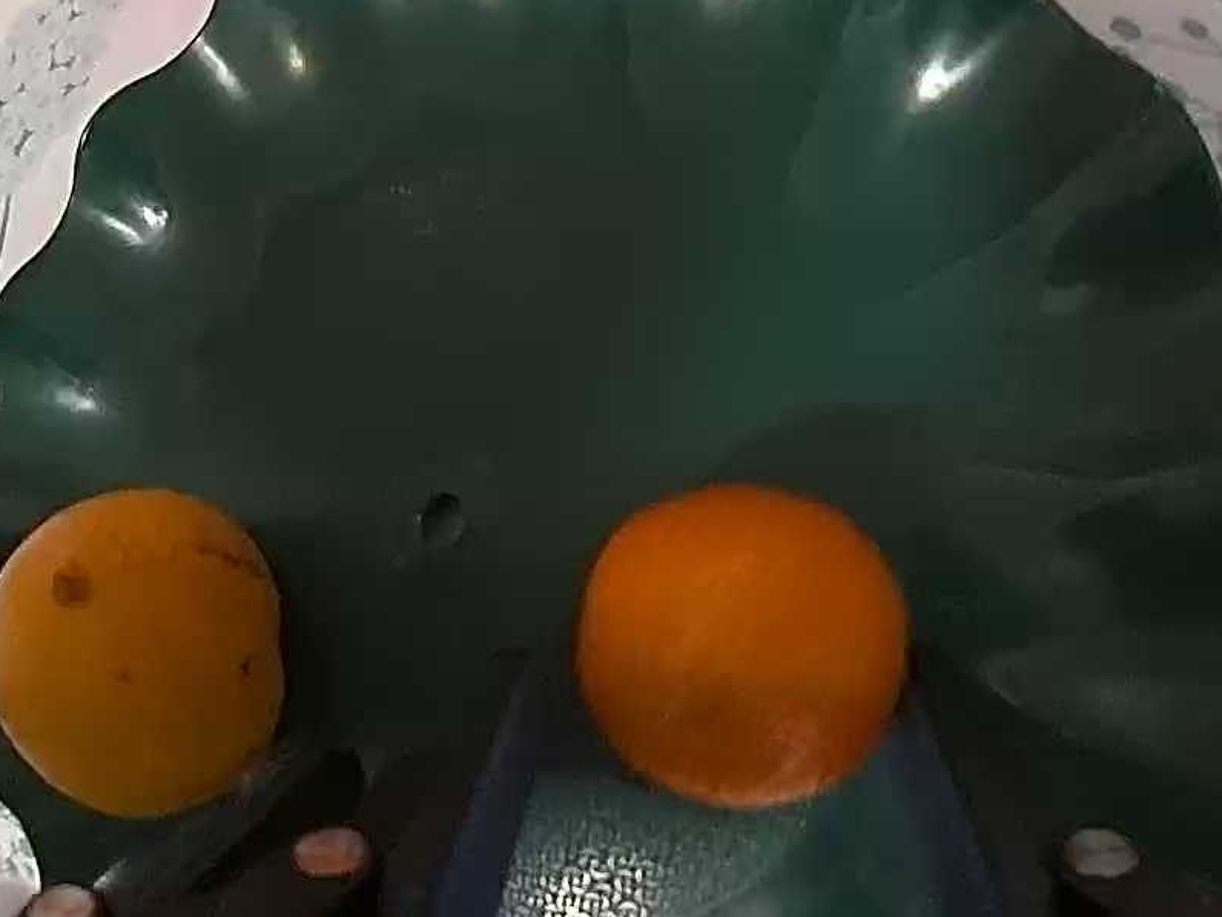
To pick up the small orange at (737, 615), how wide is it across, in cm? Around 3.8 cm.
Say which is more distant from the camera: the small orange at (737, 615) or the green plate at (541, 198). The green plate.
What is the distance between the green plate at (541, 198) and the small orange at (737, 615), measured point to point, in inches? Around 3.3 in.
